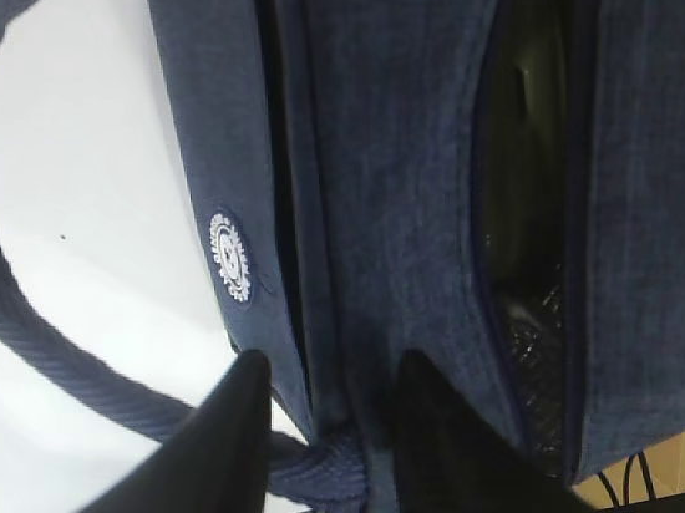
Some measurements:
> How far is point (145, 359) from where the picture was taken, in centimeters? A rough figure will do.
31 cm.
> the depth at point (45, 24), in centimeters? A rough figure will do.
26 cm.
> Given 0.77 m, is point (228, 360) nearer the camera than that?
Yes.
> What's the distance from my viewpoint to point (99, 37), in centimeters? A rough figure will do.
26 cm.
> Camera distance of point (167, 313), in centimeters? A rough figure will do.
31 cm.
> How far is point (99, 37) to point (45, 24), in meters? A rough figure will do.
0.02 m.
